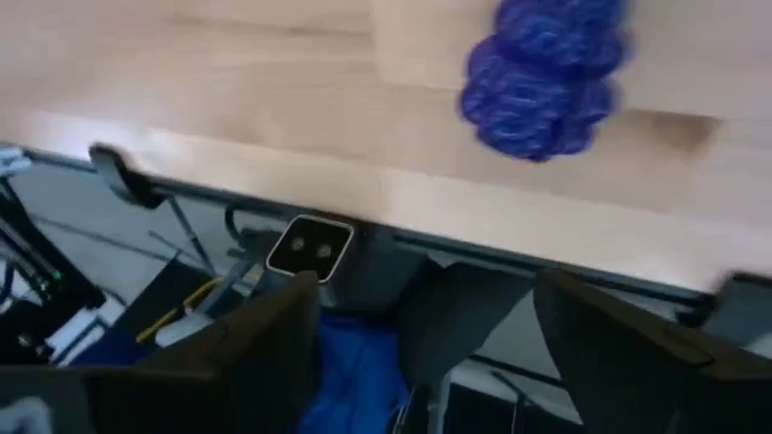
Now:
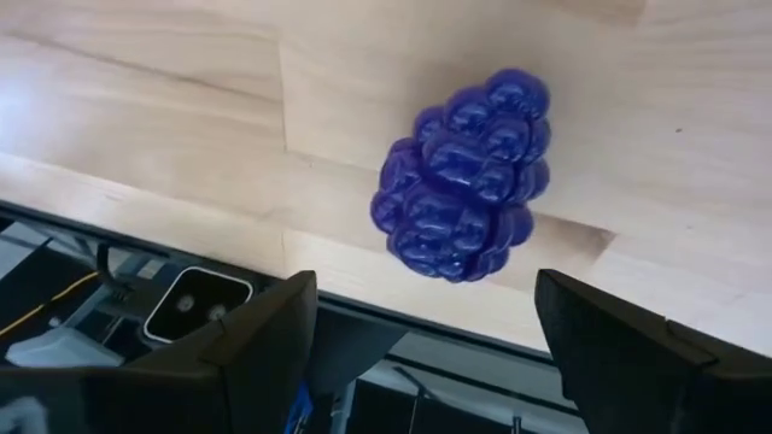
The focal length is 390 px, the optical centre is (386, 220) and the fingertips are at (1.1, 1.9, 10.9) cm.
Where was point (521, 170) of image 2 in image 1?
[605, 30]
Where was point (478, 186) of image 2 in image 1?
[561, 50]
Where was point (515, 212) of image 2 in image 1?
[601, 78]
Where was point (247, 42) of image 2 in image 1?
out of view
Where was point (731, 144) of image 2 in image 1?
out of view
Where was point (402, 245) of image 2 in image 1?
[491, 125]
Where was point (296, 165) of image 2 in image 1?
[388, 101]
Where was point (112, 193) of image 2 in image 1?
[239, 156]
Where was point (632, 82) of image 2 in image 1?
out of view
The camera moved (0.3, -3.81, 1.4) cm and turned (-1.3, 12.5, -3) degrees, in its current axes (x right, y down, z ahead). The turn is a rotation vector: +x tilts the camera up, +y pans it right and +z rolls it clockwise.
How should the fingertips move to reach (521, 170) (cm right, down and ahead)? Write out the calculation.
Match in image 1: (605, 30)
Lens distortion: small
With the camera's turn undone = (605, 30) rotated by (1.3, -12.5, 3) degrees = (514, 46)
Shift in y = 46 - 170 = -124 px
Pixels from centre = 46 - 220 = -174 px
Depth = (focal length * move down - pixels from centre * move ahead) / shift = (390 * (-3.81) - (-174) * 1.4) / (-124) = (-1485.9 - (-243.6)) / (-124) = -1242.3 / (-124) = 10.0 cm
Right of the camera = (x - centre x) * depth / focal length = (521 - 386) * 10.0 / 390 = 3.5 cm
Down from the camera = (y - centre y) * depth / focal length = (170 - 220) * 10.0 / 390 = -1.3 cm
From the fingertips = (right, down, depth) - fingertips = (3.5, -1.3, 10.0) - (1.1, 1.9, 10.9) = (2.4, -3.2, -0.9) cm
Between the fingers? no
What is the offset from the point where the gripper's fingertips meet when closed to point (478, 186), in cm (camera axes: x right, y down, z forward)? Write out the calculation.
Match in image 1: (561, 50)
Lens distortion: small
With the camera's turn undone = (561, 50) rotated by (1.3, -12.5, 3) degrees = (476, 59)
Shift in y = 59 - 186 = -127 px
Pixels from centre = 59 - 220 = -161 px
Depth = (focal length * move down - pixels from centre * move ahead) / shift = (390 * (-3.81) - (-161) * 1.4) / (-127) = (-1485.9 - (-225.4)) / (-127) = -1260.5 / (-127) = 9.9 cm
Right of the camera = (x - centre x) * depth / focal length = (478 - 386) * 9.9 / 390 = 2.3 cm
Down from the camera = (y - centre y) * depth / focal length = (186 - 220) * 9.9 / 390 = -0.9 cm
From the fingertips = (right, down, depth) - fingertips = (2.3, -0.9, 9.9) - (1.1, 1.9, 10.9) = (1.2, -2.8, -1.0) cm
Between the fingers? no
